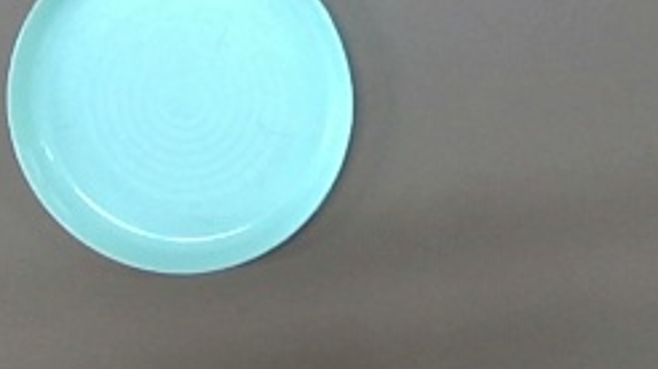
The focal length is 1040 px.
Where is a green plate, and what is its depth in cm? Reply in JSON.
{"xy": [177, 65], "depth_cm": 55.8}
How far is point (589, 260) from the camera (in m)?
0.563
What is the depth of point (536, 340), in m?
0.569
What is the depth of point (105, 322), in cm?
58.2
